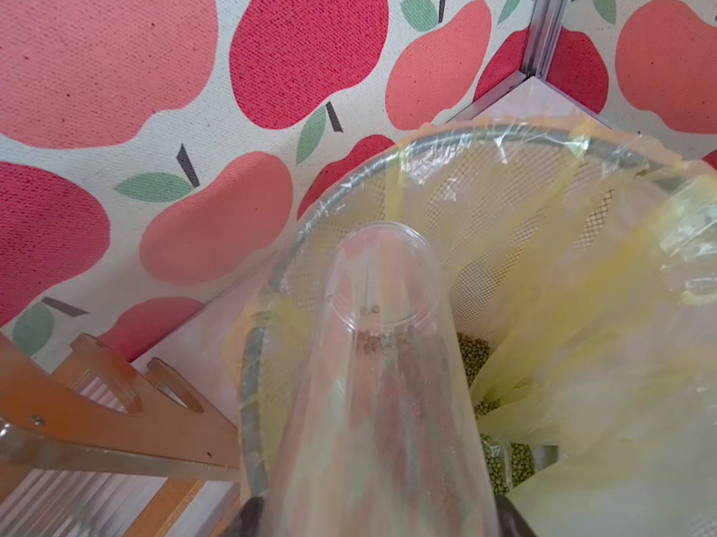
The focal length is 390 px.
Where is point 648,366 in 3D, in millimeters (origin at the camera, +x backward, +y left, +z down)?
(-182, -141, 45)

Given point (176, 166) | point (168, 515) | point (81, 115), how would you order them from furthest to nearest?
1. point (176, 166)
2. point (81, 115)
3. point (168, 515)

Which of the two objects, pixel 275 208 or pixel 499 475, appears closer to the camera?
pixel 499 475

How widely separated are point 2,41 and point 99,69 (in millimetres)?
53

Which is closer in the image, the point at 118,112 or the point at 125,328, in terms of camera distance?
the point at 118,112

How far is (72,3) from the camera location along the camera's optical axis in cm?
27.8

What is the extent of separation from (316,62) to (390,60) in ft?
0.339

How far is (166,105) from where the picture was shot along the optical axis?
0.353 meters

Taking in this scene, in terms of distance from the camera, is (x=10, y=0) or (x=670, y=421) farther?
(x=10, y=0)

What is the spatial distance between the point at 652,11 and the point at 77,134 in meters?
0.633

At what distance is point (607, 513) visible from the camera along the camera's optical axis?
194 mm

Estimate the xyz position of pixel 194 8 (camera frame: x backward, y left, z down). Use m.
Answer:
(-0.324, 0.126, -0.189)

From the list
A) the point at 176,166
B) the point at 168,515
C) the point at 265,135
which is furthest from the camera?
the point at 265,135

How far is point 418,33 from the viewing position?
475 millimetres

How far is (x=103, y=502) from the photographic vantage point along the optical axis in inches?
15.09

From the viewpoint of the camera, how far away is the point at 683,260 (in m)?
0.166

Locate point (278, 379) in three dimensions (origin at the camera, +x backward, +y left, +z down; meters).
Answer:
(-0.178, 0.036, 0.048)

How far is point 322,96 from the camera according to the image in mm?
445

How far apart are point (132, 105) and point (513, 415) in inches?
15.24

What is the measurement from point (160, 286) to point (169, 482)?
0.257m

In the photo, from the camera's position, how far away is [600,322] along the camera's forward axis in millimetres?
211

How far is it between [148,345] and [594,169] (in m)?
0.511

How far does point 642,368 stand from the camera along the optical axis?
18.4cm
